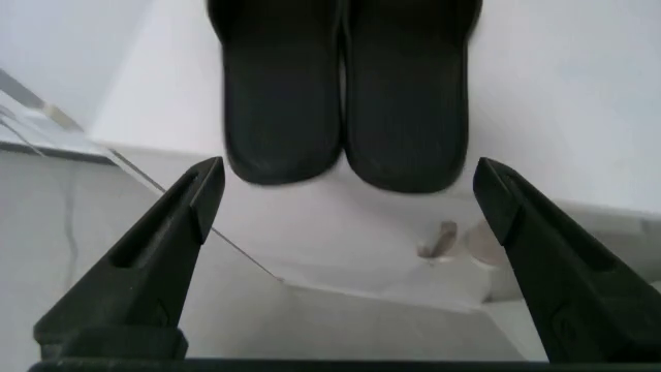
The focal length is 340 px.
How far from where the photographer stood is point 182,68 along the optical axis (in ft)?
0.875

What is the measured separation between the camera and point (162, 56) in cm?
27.2

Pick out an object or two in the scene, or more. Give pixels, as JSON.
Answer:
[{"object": "black slippers", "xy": [346, 93]}]

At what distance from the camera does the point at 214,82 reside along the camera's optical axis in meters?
0.259

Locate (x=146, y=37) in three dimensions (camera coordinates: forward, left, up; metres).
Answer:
(0.280, 0.152, 0.124)

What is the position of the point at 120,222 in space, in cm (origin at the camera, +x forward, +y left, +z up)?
(95.3, 59.1, -10.4)

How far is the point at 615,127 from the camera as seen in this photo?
23.1 centimetres

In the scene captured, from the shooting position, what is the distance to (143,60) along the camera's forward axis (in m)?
0.274

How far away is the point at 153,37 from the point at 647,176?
0.376 metres

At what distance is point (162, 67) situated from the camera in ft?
0.881

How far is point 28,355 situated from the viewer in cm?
83.2

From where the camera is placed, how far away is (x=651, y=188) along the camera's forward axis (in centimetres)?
21.5
